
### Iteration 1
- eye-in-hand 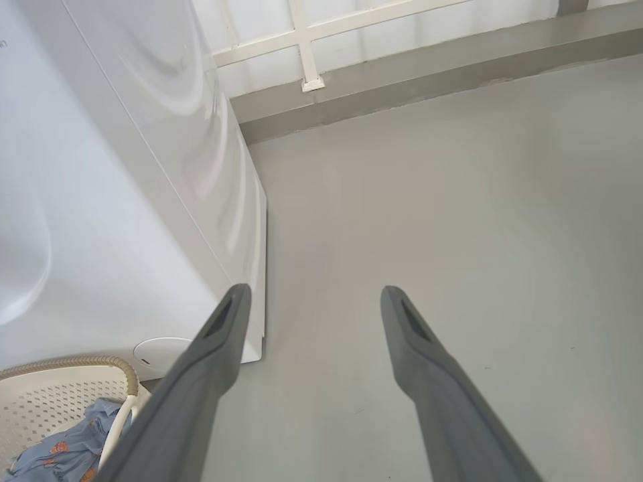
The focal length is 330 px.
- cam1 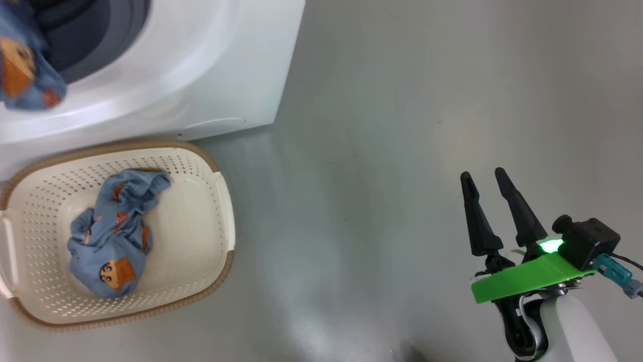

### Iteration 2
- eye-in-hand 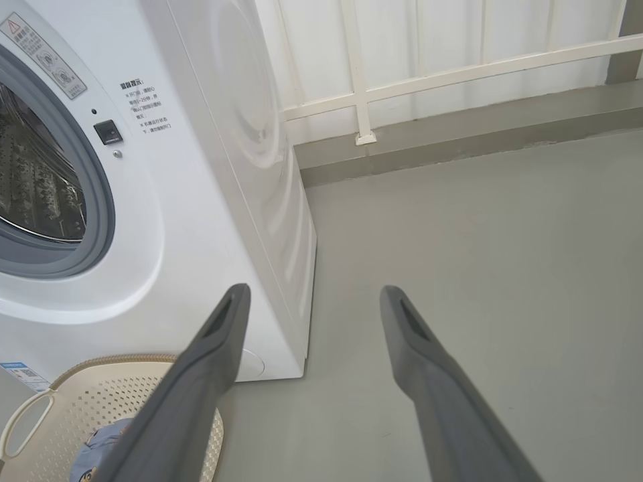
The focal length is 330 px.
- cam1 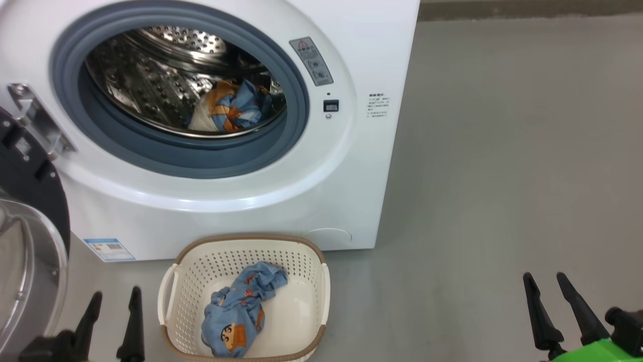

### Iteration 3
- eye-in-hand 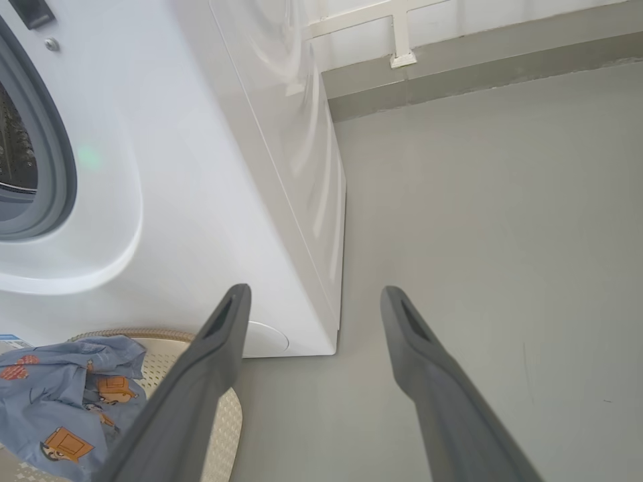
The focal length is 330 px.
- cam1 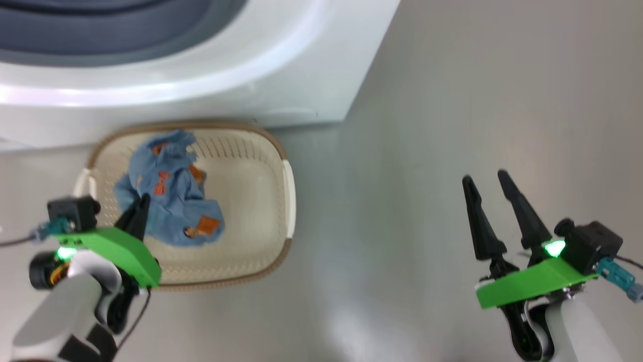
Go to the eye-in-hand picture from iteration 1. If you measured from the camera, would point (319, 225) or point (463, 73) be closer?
Point (319, 225)
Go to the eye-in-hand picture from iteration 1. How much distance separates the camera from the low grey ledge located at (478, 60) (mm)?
~916 millimeters
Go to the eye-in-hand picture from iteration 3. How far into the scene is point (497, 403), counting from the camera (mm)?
~375 millimeters
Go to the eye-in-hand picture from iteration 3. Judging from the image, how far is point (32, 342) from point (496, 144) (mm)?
~935 millimeters
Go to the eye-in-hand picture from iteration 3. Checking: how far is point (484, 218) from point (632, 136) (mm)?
~335 millimeters
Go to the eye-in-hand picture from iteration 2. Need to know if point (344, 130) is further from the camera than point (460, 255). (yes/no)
Yes
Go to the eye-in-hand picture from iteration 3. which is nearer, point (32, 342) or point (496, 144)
Point (32, 342)
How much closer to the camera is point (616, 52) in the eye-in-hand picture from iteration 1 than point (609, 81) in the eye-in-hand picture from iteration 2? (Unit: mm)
167 millimeters
